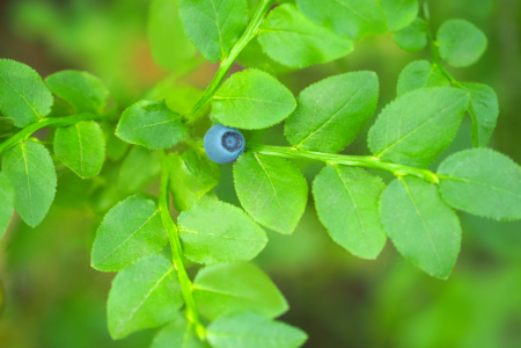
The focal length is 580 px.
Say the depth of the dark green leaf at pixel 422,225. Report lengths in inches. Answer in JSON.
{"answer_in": 4.1}
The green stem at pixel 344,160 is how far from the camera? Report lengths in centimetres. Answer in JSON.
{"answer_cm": 11.0}
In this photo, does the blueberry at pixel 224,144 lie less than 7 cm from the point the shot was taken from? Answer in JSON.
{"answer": false}
